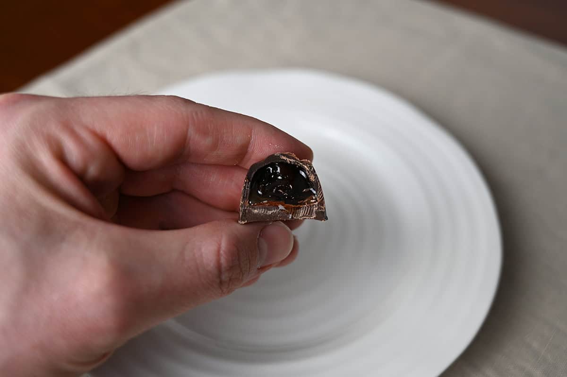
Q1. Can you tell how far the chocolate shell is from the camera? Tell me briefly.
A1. Depth: 0.216 metres.

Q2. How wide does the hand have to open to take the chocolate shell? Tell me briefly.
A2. The chocolate shell: about 0.024 metres.

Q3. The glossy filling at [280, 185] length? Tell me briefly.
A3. 0.019 metres end to end.

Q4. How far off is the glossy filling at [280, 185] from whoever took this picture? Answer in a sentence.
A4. The glossy filling at [280, 185] sits about 0.216 metres away.

